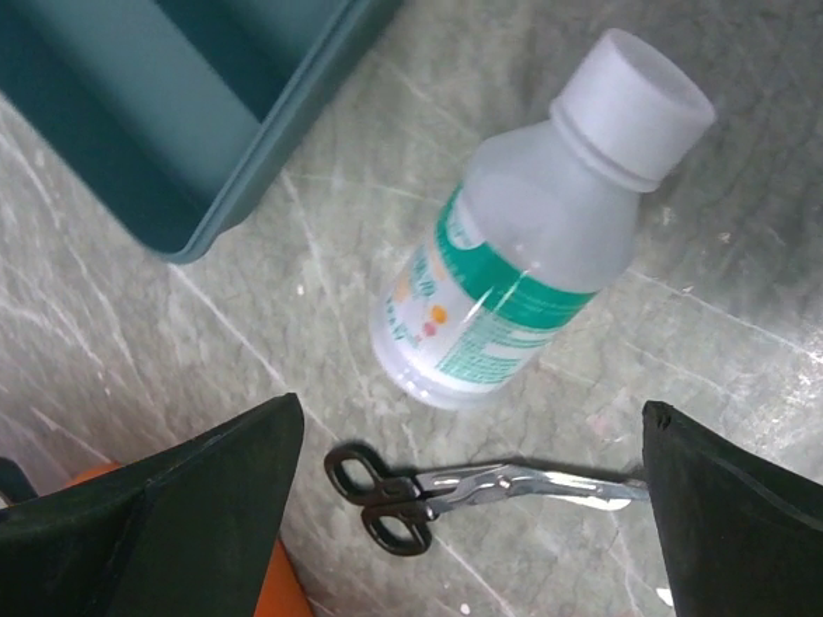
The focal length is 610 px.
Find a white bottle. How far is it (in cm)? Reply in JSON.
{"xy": [527, 246], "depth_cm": 13.1}
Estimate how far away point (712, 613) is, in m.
0.100
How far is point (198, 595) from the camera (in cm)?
9.8
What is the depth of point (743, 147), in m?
0.145
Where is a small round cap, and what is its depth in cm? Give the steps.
Location: (631, 111)
Edges: (579, 67), (681, 156)
Span in the image = sqrt((681 - 579)^2 + (156 - 67)^2) = 135 px
Real span: about 2.7 cm
Depth = focal length * real span / span in the image = 610 * 2.7 / 135 = 12.2 cm
